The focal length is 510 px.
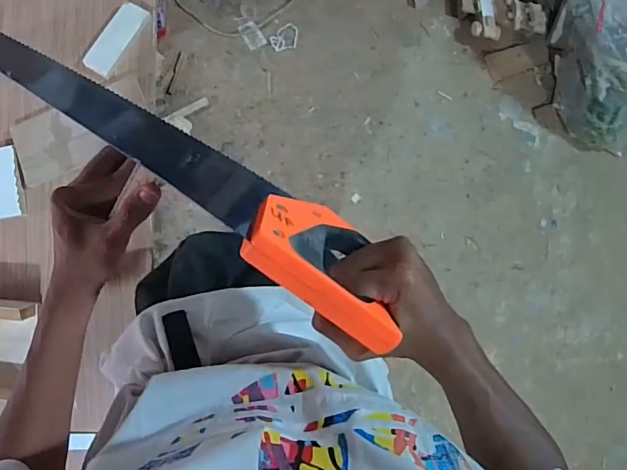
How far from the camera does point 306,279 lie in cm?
31.8

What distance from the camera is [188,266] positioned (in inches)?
22.56

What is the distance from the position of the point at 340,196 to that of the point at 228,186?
1230mm

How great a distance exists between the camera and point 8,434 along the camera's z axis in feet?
1.128

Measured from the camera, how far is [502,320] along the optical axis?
1674 mm

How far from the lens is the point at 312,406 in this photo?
36.4cm

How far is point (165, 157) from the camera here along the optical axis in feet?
1.036

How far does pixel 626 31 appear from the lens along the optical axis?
1141 millimetres

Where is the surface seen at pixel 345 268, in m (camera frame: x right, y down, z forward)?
(0.023, 0.024, 0.361)

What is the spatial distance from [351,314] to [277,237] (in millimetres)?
70

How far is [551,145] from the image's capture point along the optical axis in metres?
1.710

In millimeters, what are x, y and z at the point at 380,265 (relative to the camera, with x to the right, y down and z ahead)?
(46, 21, 349)

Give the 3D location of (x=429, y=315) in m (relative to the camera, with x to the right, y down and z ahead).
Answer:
(0.084, 0.057, 0.356)

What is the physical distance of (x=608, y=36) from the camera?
3.883ft
